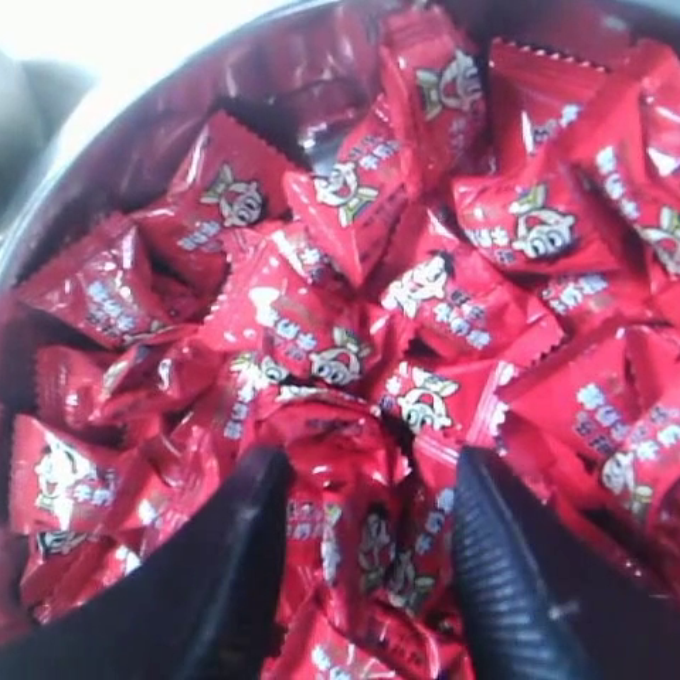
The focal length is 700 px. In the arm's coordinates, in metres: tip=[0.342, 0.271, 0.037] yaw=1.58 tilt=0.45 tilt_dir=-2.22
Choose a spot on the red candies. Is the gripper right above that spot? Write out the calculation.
Red candies: at (350, 346)
Where the gripper would land: (413, 455)
Gap right in the picture ≈ -0.014 m
Gap up in the picture ≈ 0.022 m
Picture right, in the arm's axes = (cos(yaw), sin(yaw)) = (cos(1.58), sin(1.58)) = (-0.009, 1.000)
Picture up, in the arm's axes = (-sin(yaw), cos(yaw)) = (-1.000, -0.009)
Move = gap right × picture right + gap up × picture up = -0.014 × (-0.009, 1.000) + 0.022 × (-1.000, -0.009) = (-0.022, -0.014) m
Target = tip + move = (0.342, 0.271) + (-0.022, -0.014) = (0.320, 0.257) m
Distance to move = √((-0.022)² + (-0.014)²) = 0.026 m
Lined up (within 0.02 m)? 0.026 ≥ 0.02, so no
